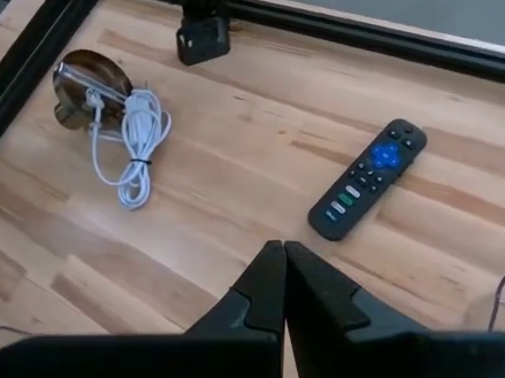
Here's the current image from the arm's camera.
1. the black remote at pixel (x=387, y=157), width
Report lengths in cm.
That'd be about 4.0 cm.
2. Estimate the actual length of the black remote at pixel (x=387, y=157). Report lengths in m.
Maybe 0.140 m.
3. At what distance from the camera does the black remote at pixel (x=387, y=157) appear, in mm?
Close to 358 mm.
